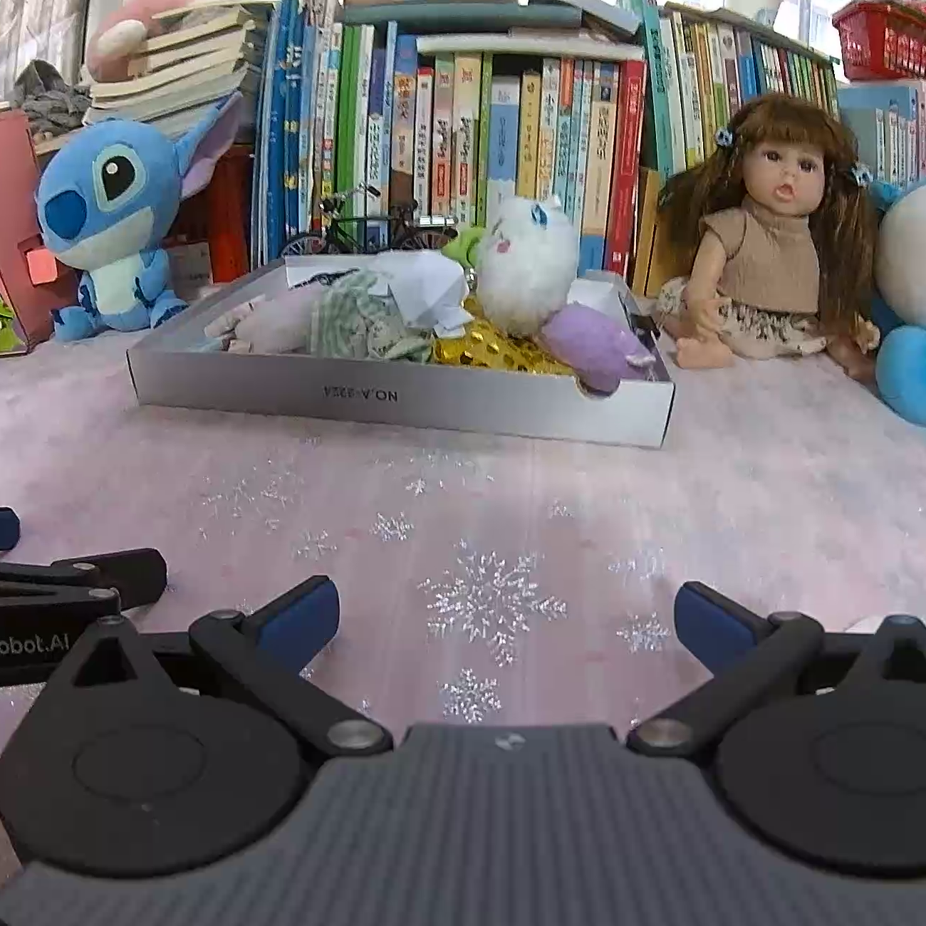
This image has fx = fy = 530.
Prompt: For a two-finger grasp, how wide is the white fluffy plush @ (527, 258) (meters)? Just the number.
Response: 0.050

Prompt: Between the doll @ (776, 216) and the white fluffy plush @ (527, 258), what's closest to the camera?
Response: white fluffy plush

